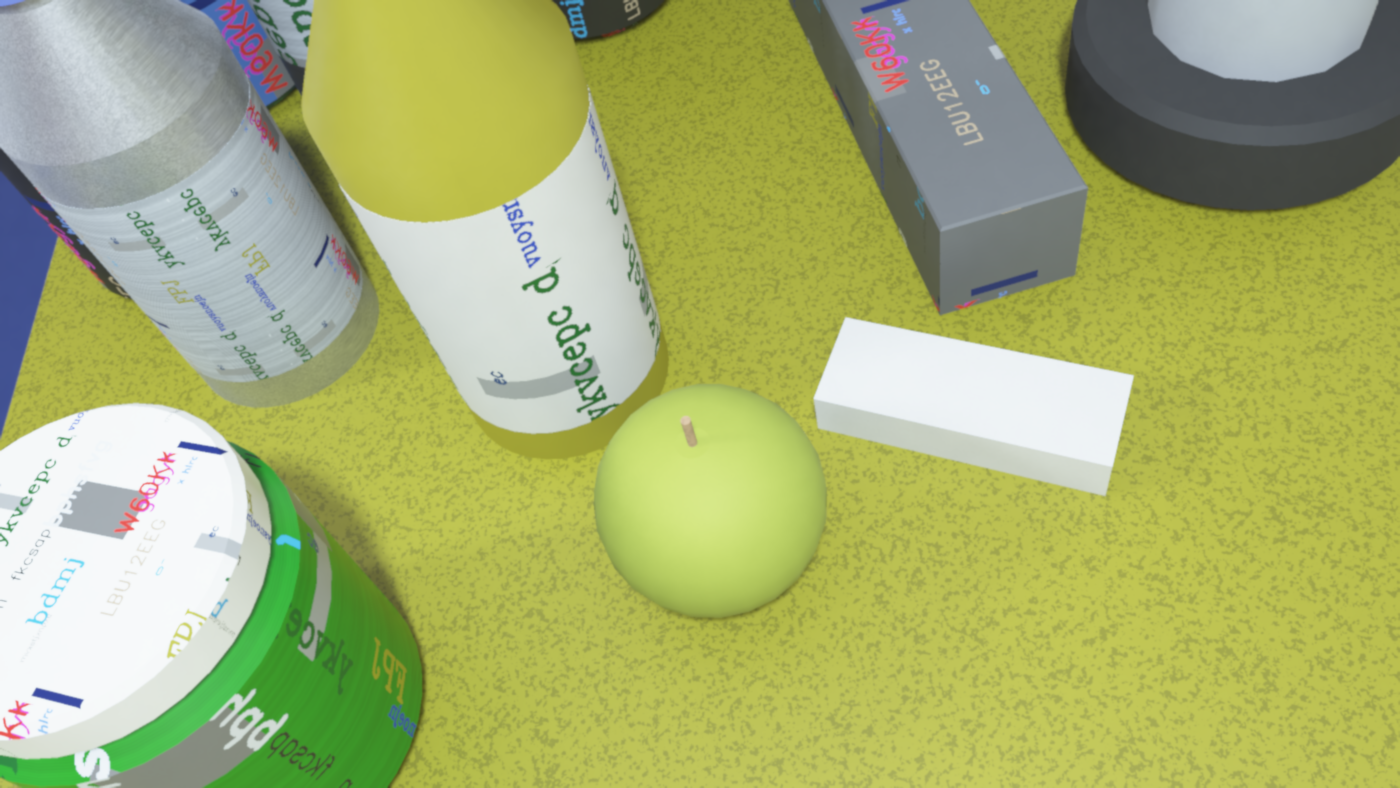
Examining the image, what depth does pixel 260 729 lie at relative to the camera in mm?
253

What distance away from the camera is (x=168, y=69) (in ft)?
0.997

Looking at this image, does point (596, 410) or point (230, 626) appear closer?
point (230, 626)

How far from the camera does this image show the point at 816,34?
430 millimetres

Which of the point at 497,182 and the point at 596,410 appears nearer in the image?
the point at 497,182

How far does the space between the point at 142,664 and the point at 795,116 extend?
0.291m

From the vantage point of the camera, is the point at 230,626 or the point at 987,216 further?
the point at 987,216

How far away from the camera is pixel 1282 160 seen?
1.147ft

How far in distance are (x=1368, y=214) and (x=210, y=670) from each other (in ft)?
1.139

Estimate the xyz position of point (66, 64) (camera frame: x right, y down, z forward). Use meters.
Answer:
(-0.156, -0.081, 0.292)

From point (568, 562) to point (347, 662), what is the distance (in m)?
0.079

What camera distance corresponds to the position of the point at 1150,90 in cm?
36.0

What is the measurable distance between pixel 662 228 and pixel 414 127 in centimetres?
16.0

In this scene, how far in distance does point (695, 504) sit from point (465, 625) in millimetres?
92

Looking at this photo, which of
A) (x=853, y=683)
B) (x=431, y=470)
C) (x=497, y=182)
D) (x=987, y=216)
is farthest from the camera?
(x=431, y=470)

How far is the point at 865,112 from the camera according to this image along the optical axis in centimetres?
38.7

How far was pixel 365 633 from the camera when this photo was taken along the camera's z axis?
0.940 ft

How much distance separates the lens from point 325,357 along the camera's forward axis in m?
0.385

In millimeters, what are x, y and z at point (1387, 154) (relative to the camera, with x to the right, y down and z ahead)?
(209, -73, 360)

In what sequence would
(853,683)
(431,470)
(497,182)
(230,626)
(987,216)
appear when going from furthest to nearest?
(431,470), (987,216), (853,683), (497,182), (230,626)

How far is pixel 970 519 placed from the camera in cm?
32.8

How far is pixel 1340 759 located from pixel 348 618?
0.235 metres

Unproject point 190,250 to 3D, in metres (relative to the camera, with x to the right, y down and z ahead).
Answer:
(-0.143, -0.040, 0.331)
